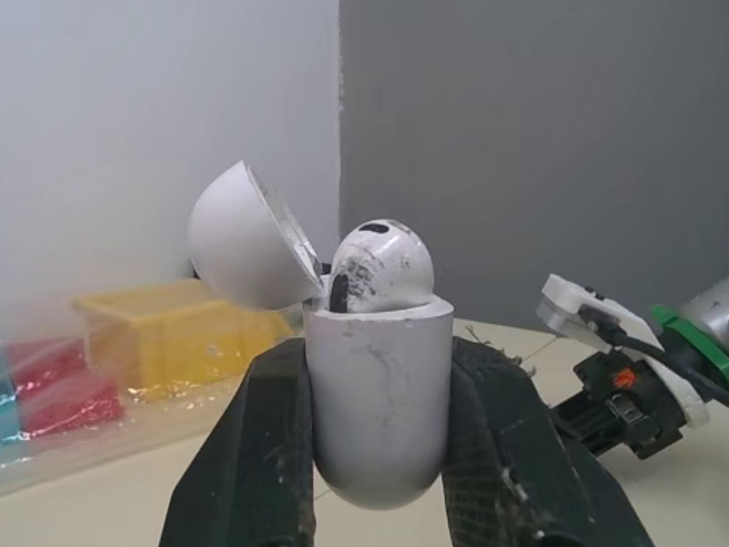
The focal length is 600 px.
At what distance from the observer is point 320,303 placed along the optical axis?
8.2 centimetres

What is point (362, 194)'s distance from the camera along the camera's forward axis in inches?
37.05

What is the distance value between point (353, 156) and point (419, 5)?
23.1 centimetres

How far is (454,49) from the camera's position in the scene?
851 millimetres

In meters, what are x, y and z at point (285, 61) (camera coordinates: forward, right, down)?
(0.863, -0.115, -0.302)

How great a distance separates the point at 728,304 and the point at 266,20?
0.69 m

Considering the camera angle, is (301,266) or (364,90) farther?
(364,90)

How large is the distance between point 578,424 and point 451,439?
31.2cm

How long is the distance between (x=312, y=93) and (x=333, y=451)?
0.89m

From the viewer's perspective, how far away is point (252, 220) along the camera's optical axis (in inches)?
3.02

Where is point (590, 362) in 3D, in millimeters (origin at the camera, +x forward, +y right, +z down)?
(367, 136, 54)

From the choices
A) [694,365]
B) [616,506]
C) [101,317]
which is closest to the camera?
[616,506]

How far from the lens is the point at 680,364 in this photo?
33.8 centimetres

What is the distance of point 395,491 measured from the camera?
79mm

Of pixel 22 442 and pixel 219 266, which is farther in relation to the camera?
pixel 22 442

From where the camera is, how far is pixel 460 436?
77 mm

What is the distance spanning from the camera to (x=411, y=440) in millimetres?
78

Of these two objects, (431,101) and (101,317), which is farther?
(431,101)

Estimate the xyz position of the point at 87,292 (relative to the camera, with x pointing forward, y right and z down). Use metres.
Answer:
(0.637, -0.305, 0.021)

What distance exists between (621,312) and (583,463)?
0.31 metres

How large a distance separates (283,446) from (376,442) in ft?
0.05

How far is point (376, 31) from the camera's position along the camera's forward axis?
2.955ft

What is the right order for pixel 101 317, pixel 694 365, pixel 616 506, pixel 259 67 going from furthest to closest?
pixel 259 67, pixel 101 317, pixel 694 365, pixel 616 506
